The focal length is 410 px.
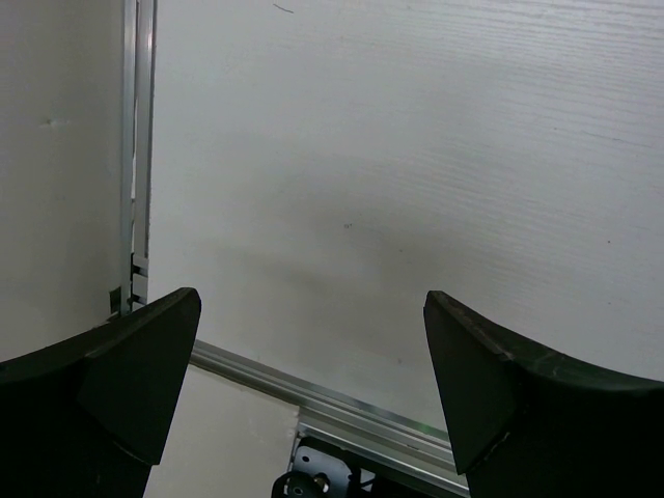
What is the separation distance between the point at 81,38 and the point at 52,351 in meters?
0.278

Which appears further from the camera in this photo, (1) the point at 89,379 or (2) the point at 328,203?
(2) the point at 328,203

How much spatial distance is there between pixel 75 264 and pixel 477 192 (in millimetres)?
324

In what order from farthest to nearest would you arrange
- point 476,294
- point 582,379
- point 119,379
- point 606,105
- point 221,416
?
point 221,416 → point 476,294 → point 606,105 → point 119,379 → point 582,379

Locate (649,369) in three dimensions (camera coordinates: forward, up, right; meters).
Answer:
(0.243, -0.070, 0.196)

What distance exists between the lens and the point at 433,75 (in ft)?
0.746

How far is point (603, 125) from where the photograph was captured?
0.211m

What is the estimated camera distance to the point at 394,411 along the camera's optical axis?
308mm

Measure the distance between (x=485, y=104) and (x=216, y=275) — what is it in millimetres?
220

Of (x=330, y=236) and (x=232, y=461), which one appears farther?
(x=232, y=461)

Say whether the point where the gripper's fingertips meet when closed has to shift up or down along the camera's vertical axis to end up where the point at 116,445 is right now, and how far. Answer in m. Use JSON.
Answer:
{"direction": "down", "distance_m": 0.029}

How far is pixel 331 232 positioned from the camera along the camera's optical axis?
0.277 meters

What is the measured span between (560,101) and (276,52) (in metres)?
0.164

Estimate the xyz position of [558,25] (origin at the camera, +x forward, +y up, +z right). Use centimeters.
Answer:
(20.3, 11.5, 11.8)

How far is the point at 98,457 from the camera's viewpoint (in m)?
0.087

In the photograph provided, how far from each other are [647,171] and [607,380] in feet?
0.660

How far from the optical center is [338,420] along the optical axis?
332 millimetres

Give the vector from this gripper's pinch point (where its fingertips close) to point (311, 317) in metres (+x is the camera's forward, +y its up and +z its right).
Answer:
(0.154, -0.032, -0.004)

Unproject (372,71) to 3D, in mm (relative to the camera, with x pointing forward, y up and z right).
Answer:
(236, 106, 28)

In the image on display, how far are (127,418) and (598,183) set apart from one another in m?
0.245

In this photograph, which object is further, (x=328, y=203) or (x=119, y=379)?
(x=328, y=203)

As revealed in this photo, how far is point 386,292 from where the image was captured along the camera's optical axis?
0.278 m

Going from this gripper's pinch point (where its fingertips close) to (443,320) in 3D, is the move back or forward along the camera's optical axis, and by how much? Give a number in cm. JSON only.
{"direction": "back", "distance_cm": 2.5}

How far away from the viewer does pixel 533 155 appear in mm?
225

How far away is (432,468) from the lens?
1.046ft

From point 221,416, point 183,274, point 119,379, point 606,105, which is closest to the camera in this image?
point 119,379

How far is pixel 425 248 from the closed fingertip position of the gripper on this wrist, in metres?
0.133
